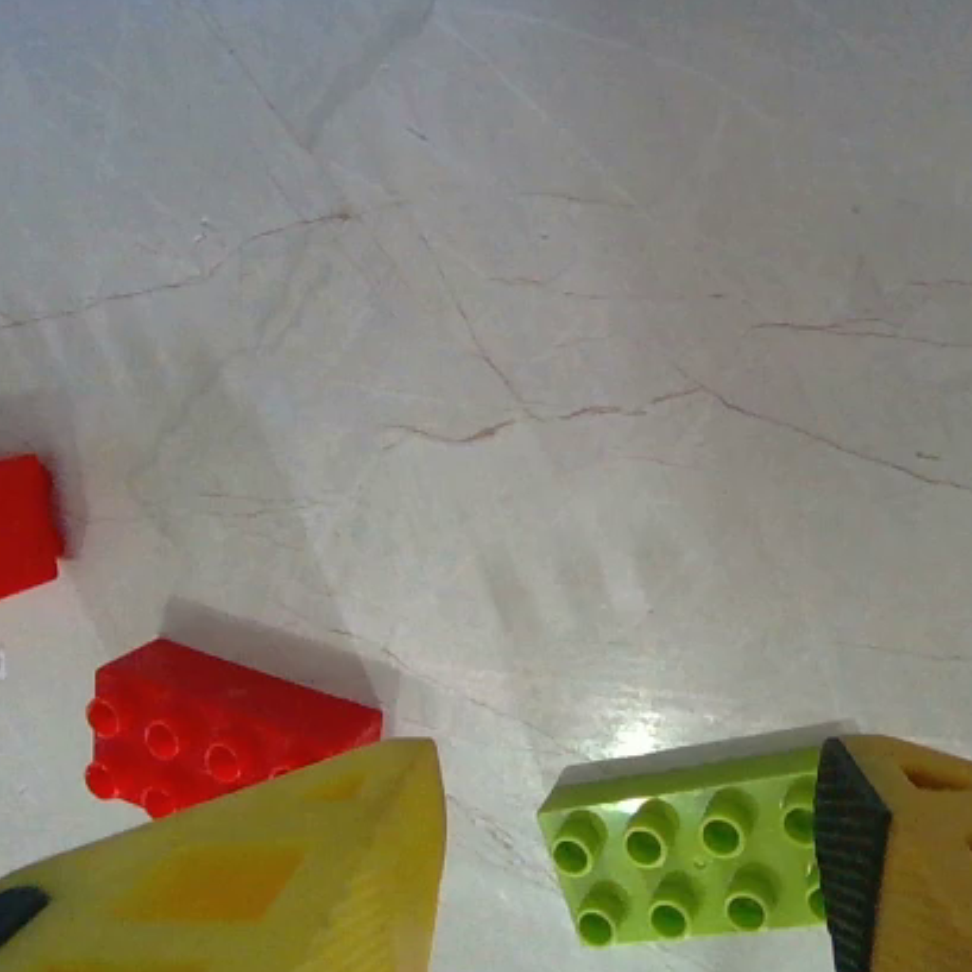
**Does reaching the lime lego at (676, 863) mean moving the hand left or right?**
It's right for the lime lego at (676, 863).

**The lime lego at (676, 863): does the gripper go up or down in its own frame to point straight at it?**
Shift down.

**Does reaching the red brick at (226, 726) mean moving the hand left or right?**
It's left for the red brick at (226, 726).

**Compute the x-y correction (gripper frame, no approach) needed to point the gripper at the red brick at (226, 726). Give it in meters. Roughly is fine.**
Move 0.09 meters left and 0.07 meters down.

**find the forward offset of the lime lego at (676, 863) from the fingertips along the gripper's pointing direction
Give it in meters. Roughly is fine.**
0.06 meters more.

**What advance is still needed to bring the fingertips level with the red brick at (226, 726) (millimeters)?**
Around 84 millimeters to go.

